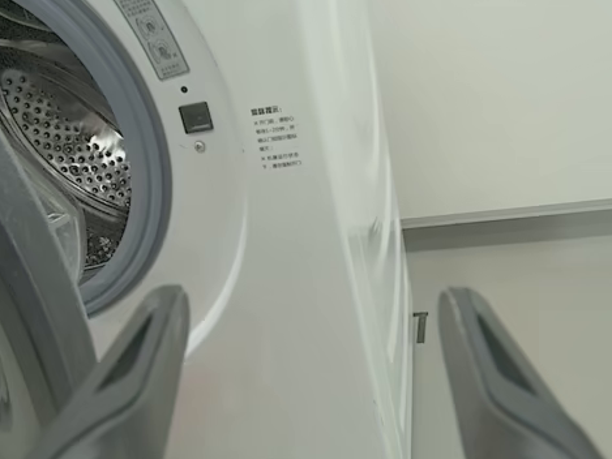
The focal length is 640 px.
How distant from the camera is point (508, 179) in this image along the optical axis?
114.4 centimetres

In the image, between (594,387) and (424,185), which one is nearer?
(594,387)

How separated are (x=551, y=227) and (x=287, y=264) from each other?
88.6 cm

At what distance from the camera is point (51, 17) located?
43.2 cm

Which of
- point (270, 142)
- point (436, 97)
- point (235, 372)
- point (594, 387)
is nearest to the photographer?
point (270, 142)

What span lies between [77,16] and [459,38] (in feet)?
2.432

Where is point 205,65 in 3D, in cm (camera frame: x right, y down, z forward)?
(-7.2, -11.5, 44.9)

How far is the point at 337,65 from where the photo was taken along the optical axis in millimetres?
513

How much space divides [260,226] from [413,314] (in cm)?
60.8

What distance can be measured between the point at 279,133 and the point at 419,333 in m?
0.613

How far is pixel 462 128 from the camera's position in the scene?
1.112 meters

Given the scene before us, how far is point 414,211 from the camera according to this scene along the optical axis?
3.903 ft

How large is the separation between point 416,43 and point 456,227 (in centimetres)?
42.4

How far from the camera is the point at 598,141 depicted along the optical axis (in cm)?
108.8

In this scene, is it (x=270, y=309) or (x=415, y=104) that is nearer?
(x=270, y=309)

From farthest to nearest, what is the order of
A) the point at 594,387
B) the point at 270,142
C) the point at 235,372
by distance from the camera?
1. the point at 594,387
2. the point at 235,372
3. the point at 270,142

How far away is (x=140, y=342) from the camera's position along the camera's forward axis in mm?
93

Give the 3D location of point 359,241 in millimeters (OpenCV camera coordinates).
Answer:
(42, 10, 531)

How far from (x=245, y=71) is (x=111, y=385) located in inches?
14.62

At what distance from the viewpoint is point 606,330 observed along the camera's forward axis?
0.929 meters

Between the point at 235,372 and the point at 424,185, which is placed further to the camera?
the point at 424,185

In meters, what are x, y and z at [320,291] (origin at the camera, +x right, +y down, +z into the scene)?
(0.010, 0.048, 0.508)

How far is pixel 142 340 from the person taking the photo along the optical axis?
0.305 ft
